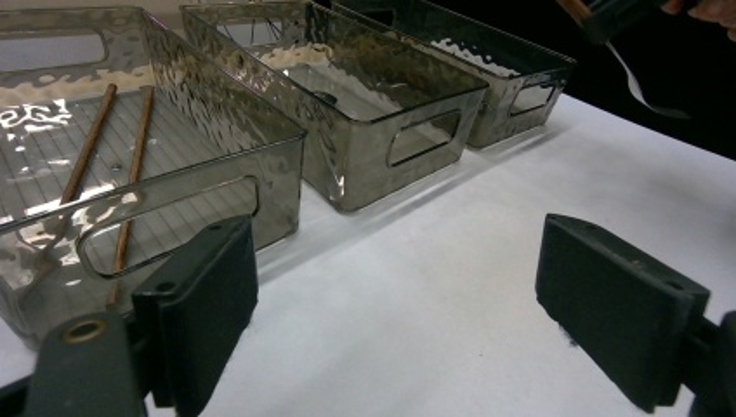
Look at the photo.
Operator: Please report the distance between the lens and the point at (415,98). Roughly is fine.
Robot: approximately 0.38 metres
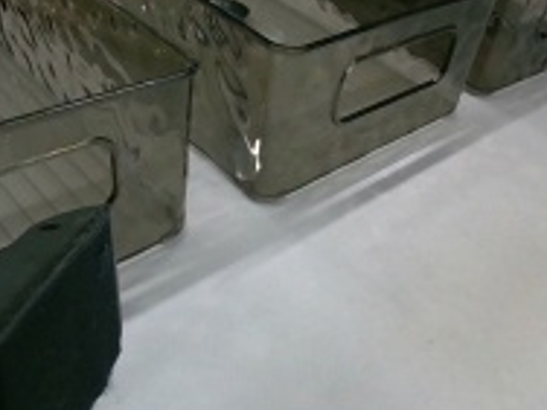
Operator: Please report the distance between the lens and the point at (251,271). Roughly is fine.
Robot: approximately 0.25 metres
